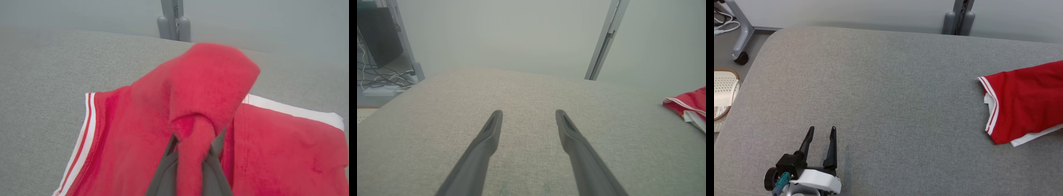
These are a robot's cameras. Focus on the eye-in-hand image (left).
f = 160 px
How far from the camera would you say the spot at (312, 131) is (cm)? 17.2 cm.
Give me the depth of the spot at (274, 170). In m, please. 0.154 m.
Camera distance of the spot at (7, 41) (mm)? 365 mm.
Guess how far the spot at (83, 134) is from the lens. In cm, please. 22.4 cm.
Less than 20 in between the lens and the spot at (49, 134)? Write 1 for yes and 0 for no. 1
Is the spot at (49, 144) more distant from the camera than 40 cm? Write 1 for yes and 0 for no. 0
